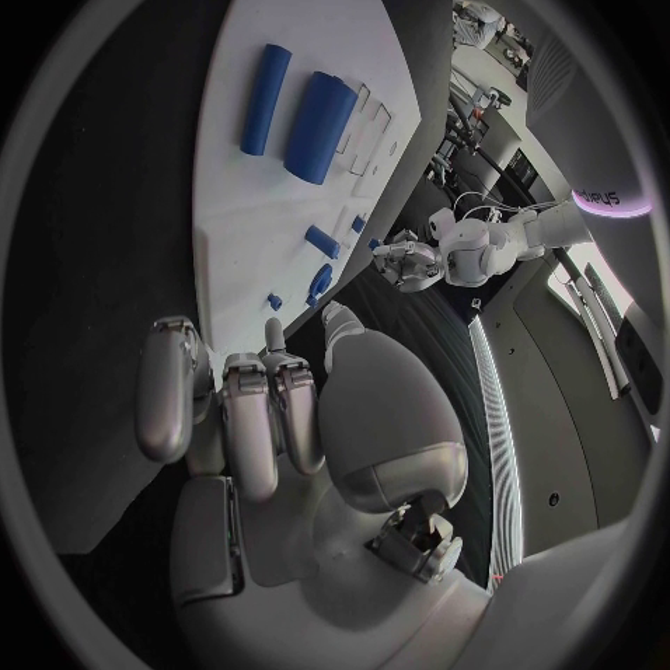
Point (477, 160) from point (415, 173), distance? Answer in cm. 120.7 cm
Point (415, 173) or point (477, 160), which one's closer? point (415, 173)
Is the distance from the camera to point (475, 164) greater than the distance to point (387, 219)? yes
